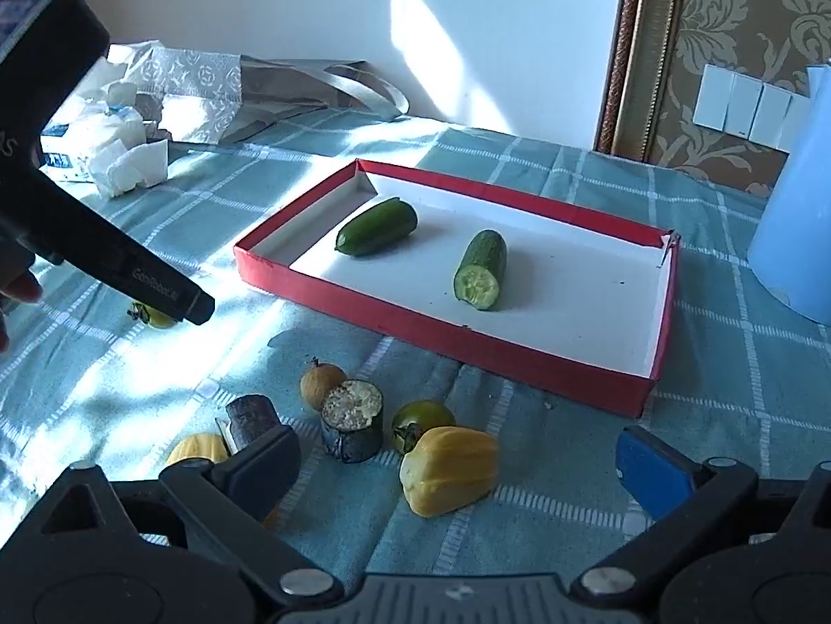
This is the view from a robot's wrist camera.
**Question:** Which direction, right or left, gets the red-rimmed white tray located at (579, 323) over to the yellow ridged fruit located at (449, 469)?
**Answer:** left

**Question:** Is the yellow ridged fruit located at (449, 469) narrow enough relative to a 1 inch gripper opening?
**Answer:** no

**Question:** Hey, can you tell me if the small cucumber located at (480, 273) is narrower than 2 inches?
**Answer:** yes

**Question:** How does the yellow ridged fruit located at (449, 469) compare with the red-rimmed white tray located at (579, 323) in distance from the camera? Answer farther or closer.
**Answer:** closer

**Question:** Using the small cucumber as the baseline, is the yellow ridged fruit located at (449, 469) farther from the camera or closer to it?
**Answer:** closer

